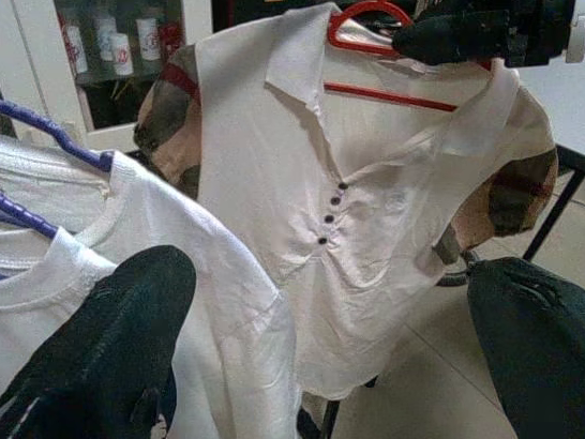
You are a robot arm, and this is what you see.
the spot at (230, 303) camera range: 289 mm
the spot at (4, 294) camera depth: 240 mm
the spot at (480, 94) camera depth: 381 mm
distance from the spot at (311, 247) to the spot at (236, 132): 159 mm
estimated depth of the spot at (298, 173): 465 mm
